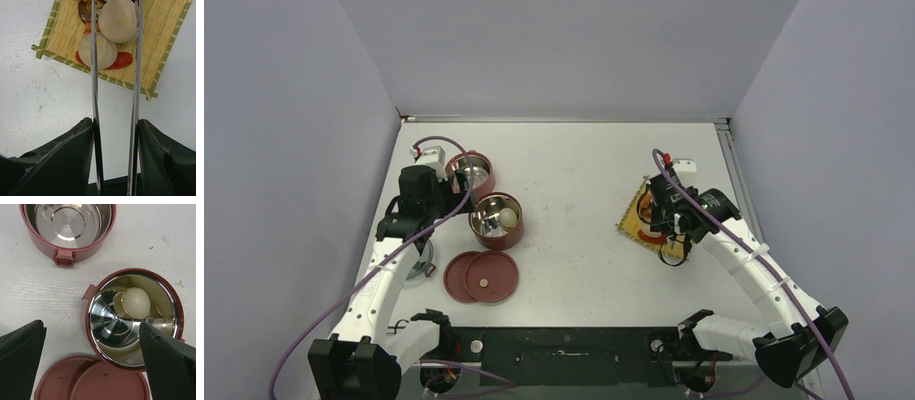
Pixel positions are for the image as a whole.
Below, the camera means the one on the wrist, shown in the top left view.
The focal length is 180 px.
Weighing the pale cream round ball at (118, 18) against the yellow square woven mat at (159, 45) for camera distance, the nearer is the pale cream round ball.
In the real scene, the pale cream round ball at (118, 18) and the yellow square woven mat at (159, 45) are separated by 0.12 m, point to point.
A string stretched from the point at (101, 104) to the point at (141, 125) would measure 0.22 m.
